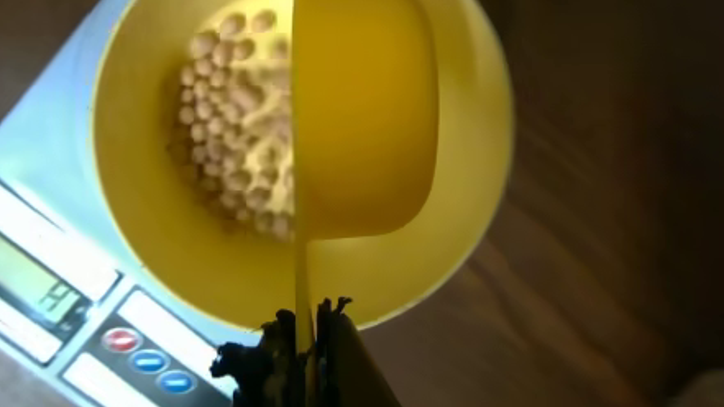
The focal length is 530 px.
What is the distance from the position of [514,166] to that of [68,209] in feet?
0.628

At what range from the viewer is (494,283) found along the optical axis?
261mm

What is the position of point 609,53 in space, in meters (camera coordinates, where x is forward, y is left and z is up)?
(0.251, -0.111, 0.068)

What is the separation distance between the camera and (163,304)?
0.209 meters

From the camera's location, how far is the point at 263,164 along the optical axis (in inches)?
7.27

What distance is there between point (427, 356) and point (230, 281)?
0.416 ft

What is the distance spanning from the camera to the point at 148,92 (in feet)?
0.512

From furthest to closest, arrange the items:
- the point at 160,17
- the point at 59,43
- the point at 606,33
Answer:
the point at 606,33 → the point at 59,43 → the point at 160,17

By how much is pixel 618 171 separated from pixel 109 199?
0.736 ft

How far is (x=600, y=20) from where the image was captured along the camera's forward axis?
0.809 ft

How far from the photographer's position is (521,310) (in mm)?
266

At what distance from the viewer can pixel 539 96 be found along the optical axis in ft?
0.812

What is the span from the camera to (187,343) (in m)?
0.215

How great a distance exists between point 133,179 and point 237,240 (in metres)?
0.045

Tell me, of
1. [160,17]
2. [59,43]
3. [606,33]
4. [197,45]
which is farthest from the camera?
[606,33]

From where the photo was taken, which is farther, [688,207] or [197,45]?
[688,207]

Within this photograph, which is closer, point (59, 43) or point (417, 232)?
point (417, 232)

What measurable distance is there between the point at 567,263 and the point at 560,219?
0.022 meters

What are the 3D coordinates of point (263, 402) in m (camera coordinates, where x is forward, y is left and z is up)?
(0.069, 0.013, -0.026)

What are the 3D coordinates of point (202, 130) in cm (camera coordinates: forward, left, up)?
(17.6, 5.4, 2.5)

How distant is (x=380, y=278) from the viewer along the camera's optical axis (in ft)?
0.569

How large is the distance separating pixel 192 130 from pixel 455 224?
9.1cm

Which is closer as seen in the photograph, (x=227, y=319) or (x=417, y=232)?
(x=227, y=319)
